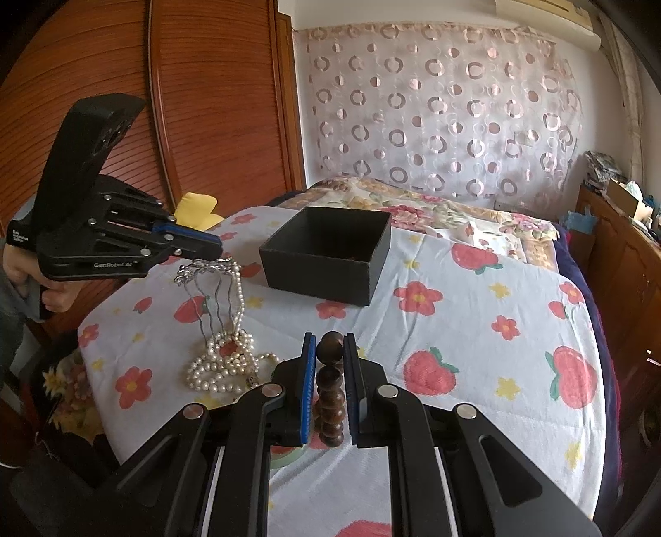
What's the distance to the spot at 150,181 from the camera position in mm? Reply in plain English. Approximately 713 mm.
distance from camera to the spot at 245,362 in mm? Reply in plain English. 215 mm.
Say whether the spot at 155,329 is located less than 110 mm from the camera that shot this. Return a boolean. False
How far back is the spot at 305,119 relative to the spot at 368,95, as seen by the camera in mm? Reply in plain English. The gap is 362 mm.
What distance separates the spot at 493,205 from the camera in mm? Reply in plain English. Roughly 1691 mm from the viewpoint.
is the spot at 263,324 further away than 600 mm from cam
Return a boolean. False
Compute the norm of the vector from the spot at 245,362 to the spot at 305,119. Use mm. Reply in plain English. 2374 mm or so.
